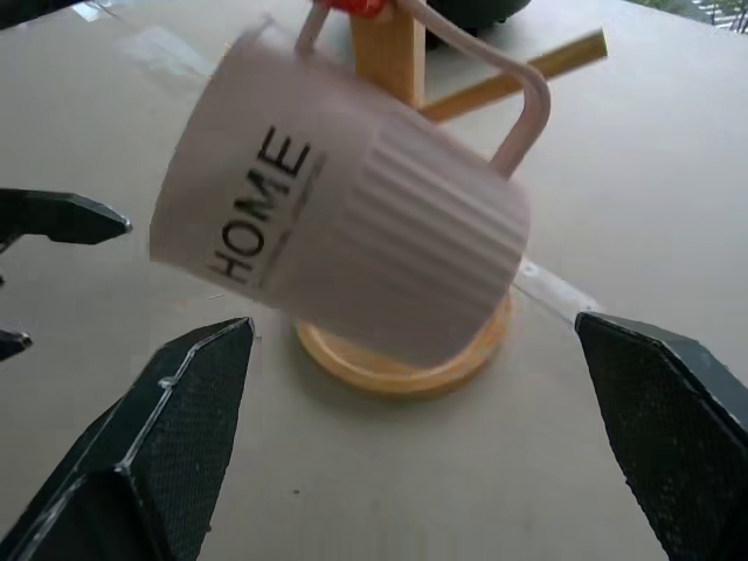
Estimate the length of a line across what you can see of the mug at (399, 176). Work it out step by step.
True span ≈ 10.4 cm
Edge pixels: (202, 96), (529, 230)
Span in pixels = √((529 - 202)² + (230 - 96)²) = 353 px
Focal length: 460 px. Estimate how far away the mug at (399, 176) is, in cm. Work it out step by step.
Distance = focal length · true span / span in pixels = 460 · 10.4 / 353 = 13.6 cm
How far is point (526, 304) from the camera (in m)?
0.251
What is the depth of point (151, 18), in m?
0.534
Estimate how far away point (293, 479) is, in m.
0.206
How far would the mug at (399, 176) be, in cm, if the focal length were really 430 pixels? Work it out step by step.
Distance = focal length · true span / span in pixels = 430 · 10.4 / 353 = 12.7 cm
